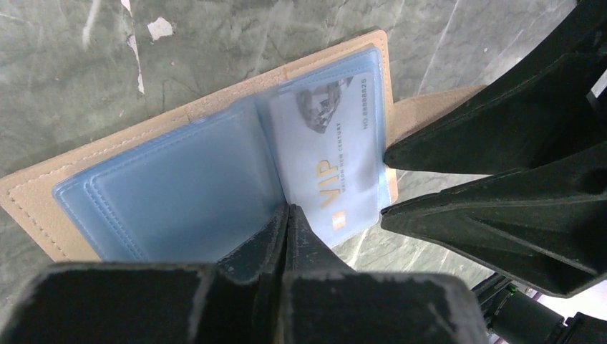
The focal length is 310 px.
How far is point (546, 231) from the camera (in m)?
0.118
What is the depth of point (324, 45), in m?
0.136
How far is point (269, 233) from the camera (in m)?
0.103
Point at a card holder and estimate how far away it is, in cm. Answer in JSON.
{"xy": [173, 201], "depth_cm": 11.5}
